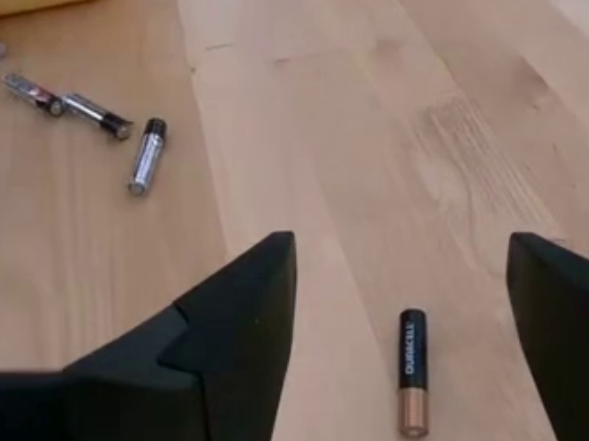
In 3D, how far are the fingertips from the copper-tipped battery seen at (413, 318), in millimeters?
around 118 millimeters

